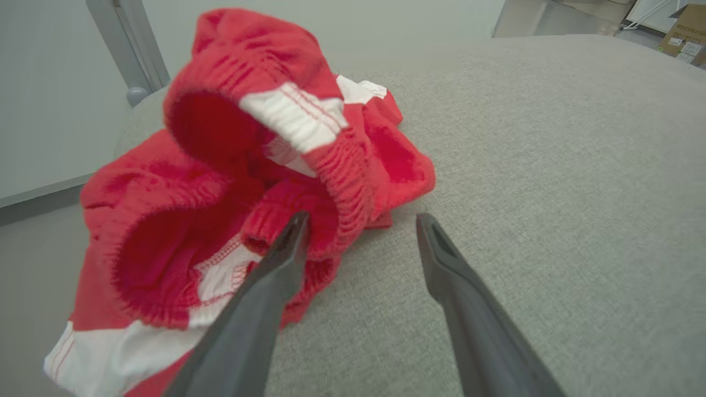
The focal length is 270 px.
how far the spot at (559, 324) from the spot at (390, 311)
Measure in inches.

3.5 in

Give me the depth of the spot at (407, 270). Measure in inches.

6.1 in

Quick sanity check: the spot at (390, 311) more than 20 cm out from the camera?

nope

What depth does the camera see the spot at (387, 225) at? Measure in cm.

17.2 cm

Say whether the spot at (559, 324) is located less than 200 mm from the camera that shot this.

yep

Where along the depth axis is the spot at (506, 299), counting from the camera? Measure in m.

0.142 m

